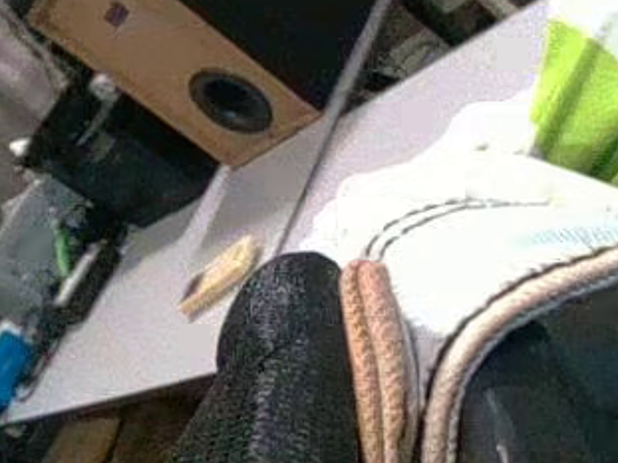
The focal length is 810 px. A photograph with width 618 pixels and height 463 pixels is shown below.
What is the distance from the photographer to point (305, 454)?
0.06 metres

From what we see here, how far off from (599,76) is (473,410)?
0.34m

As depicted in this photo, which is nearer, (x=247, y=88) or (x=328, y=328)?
(x=328, y=328)

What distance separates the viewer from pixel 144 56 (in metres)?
0.92

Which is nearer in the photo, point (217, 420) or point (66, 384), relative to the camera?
point (217, 420)

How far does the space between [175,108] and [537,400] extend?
957 millimetres

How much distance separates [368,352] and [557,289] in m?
0.02

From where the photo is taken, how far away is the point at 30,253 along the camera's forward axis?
1.35 meters

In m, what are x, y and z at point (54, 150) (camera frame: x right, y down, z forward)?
(-0.375, -0.119, 1.187)

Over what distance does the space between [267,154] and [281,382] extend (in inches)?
35.97

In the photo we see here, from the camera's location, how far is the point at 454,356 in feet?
0.22

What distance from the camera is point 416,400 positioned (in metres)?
0.07

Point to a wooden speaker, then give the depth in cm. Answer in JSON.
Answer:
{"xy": [197, 12], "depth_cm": 84.1}

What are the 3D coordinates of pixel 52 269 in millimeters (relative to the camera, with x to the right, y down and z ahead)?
(-432, 65, 1358)

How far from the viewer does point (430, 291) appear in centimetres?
7.7

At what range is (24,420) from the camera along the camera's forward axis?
3.901 ft

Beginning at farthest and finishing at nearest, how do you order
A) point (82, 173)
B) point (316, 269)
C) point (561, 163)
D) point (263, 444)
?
point (82, 173)
point (561, 163)
point (316, 269)
point (263, 444)

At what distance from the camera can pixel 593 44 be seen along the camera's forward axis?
0.37 m
